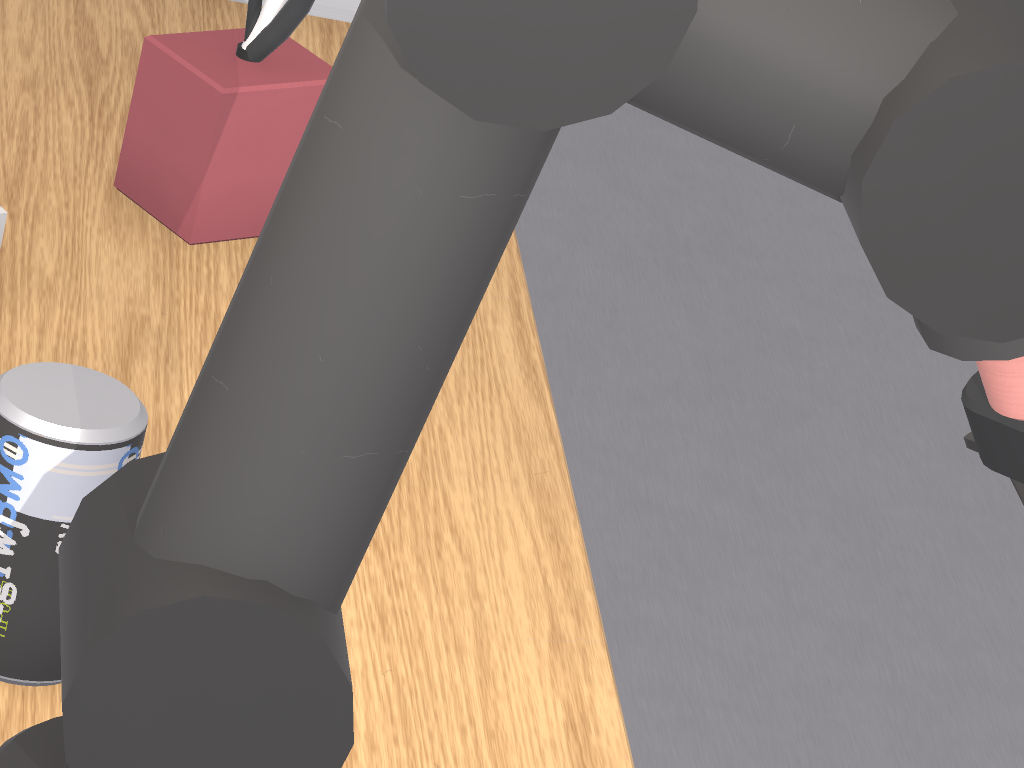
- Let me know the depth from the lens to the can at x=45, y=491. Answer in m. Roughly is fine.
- 1.7 m
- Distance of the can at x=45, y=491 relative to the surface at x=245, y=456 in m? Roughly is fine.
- 0.2 m
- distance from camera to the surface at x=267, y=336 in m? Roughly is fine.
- 1.5 m
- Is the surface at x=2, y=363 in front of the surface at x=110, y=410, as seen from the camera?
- nope
